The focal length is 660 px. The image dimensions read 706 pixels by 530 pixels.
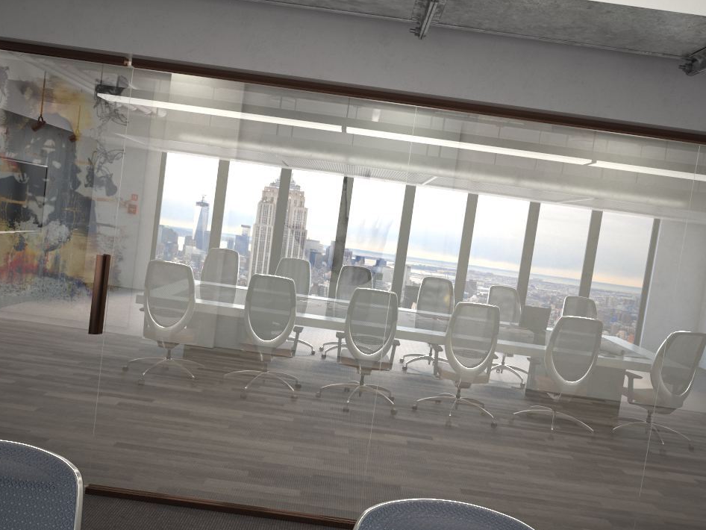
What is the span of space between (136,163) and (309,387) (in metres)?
1.56

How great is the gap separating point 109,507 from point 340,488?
4.19ft

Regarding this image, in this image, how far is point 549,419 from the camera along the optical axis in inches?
146

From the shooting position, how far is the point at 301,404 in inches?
146

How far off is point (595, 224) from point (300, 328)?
1.72 meters

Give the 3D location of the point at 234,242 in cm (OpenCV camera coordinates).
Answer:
(-65, -13, 365)

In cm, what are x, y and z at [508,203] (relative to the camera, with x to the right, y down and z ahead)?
(85, -34, 364)

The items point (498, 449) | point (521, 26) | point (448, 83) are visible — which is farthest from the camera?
point (498, 449)

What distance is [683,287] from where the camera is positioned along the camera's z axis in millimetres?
3666

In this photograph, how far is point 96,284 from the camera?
11.9 ft

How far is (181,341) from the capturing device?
3.69 meters

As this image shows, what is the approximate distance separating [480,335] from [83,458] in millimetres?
2347

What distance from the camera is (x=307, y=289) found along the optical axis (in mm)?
3669

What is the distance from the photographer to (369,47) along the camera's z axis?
11.4 ft

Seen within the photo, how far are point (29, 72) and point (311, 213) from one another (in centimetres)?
171

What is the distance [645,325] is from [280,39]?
2516 mm

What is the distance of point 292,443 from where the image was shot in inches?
147

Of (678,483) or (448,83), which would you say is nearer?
(448,83)

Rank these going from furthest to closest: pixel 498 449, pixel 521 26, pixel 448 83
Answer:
pixel 498 449 > pixel 448 83 > pixel 521 26

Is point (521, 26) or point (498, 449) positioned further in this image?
point (498, 449)

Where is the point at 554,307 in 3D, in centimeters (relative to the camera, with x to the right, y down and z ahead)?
(111, 23, 367)

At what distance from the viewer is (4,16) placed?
346cm
